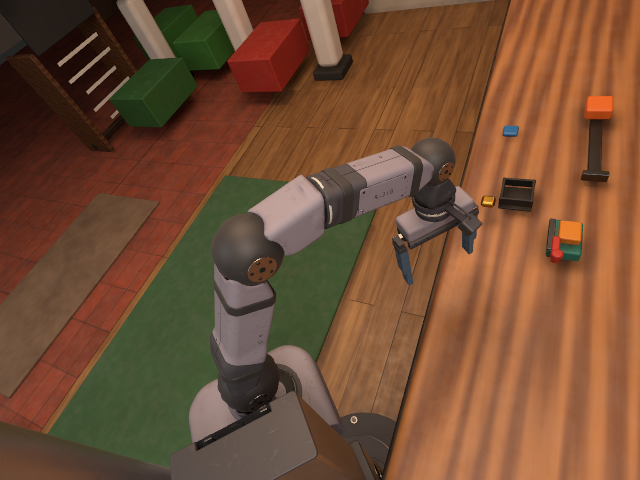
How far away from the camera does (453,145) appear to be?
2.342m

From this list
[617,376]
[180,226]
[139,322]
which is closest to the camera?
[617,376]

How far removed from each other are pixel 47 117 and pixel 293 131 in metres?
3.121

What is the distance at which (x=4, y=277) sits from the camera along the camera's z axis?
8.988 ft

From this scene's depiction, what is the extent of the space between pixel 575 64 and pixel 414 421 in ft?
3.675

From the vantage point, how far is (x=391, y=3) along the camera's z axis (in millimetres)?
3543

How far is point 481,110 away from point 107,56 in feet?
11.270

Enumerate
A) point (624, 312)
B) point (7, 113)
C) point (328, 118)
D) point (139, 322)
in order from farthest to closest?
point (7, 113) > point (328, 118) > point (139, 322) > point (624, 312)

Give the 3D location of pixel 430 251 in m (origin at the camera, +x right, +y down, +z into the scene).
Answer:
(0.545, 0.057, 1.942)

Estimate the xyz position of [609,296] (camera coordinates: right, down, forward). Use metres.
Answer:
(0.545, 0.106, 0.741)

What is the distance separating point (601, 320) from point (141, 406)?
1.848m

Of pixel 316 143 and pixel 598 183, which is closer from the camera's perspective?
pixel 598 183

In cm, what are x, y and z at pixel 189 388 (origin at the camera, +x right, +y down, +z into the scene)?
(-60.1, 68.4, 181.4)

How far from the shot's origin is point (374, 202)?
0.537m

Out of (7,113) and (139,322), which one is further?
(7,113)

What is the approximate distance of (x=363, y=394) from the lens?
1616 mm

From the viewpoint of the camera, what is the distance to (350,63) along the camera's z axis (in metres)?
3.168

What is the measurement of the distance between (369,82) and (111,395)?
2.624m

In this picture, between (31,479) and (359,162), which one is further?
(359,162)

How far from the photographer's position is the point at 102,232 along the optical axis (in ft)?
8.905

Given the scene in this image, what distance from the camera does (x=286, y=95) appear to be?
10.498ft

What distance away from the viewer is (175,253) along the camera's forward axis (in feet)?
7.827

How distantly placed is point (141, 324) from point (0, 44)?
6.904 m
